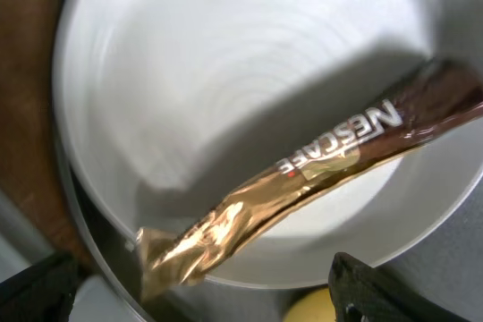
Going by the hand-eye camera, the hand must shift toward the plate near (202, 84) up.
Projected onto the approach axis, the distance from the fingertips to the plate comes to 67mm.
